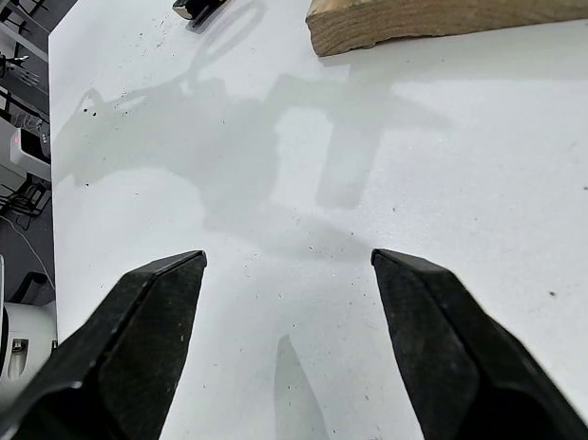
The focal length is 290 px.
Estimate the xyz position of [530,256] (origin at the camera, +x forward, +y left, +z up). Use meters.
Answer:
(0.096, -0.078, -0.012)

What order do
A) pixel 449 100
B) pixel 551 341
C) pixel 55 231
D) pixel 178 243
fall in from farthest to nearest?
pixel 55 231 > pixel 178 243 > pixel 449 100 > pixel 551 341

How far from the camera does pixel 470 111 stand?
0.124 m

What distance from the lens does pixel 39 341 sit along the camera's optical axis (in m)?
0.187

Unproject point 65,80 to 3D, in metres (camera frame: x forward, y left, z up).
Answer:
(0.386, 0.300, 0.183)

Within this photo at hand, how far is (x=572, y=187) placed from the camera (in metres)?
0.098

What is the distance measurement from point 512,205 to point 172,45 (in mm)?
297

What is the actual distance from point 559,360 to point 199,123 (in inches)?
8.79

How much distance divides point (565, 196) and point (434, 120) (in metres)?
0.056

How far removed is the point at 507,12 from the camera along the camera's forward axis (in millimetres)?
122

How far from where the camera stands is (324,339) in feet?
0.374

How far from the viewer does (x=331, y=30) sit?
15.7 centimetres

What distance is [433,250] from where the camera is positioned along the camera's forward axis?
0.360ft

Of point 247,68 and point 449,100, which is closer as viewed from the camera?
point 449,100

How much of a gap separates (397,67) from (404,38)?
17mm

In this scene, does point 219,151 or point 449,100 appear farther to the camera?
point 219,151

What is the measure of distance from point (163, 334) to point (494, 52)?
0.164 metres

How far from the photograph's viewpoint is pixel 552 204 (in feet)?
0.325

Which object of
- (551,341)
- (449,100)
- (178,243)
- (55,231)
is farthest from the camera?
(55,231)

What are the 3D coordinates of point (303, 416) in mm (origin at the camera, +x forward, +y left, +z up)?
(106, -4, -76)

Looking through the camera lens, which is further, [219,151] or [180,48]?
[180,48]

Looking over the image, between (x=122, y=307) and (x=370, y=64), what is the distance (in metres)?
0.158

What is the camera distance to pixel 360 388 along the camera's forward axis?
101mm
